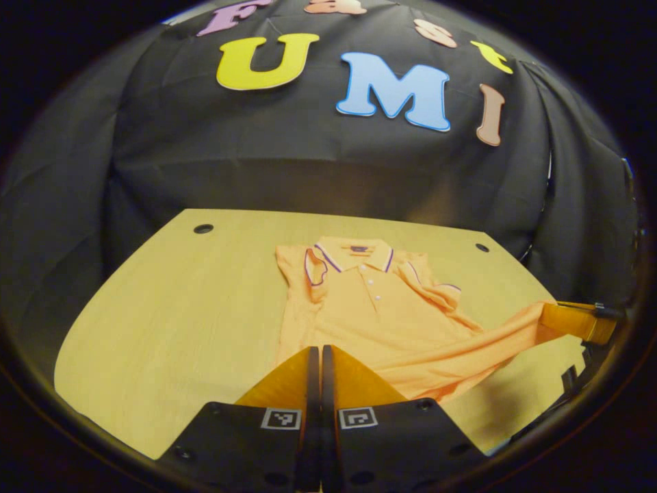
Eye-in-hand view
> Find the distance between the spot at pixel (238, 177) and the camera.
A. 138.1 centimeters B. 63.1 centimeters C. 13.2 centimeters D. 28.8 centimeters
B. 63.1 centimeters
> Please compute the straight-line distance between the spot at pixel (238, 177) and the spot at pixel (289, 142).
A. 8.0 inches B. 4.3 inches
A. 8.0 inches
